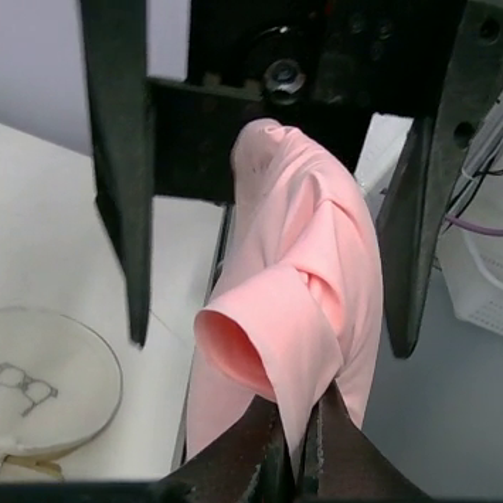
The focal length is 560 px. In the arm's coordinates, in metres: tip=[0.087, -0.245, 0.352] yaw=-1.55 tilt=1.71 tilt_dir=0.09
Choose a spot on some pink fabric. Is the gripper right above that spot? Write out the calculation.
Pink fabric: at (288, 325)
Spot straight below the gripper: (306, 384)
Error right in the picture ~ -0.016 m
Error up in the picture ~ -0.015 m (measured parallel to the ground, though from here the point appears above the landing spot)
Picture right, in the arm's axes = (cos(yaw), sin(yaw)) = (cos(-1.55), sin(-1.55)) = (0.021, -1.000)
Picture up, in the arm's axes = (-sin(yaw), cos(yaw)) = (1.000, 0.021)
Move = error right * picture right + error up * picture up = -0.016 * (0.021, -1.000) + (-0.015) * (1.000, 0.021) = (-0.015, 0.016) m
New position = tip + move = (0.087, -0.245) + (-0.015, 0.016) = (0.072, -0.229) m
Length of the move = sqrt((-0.015)**2 + 0.016**2) = 0.022 m
Lined up (within 0.02 m)? 0.022 >= 0.02, so no
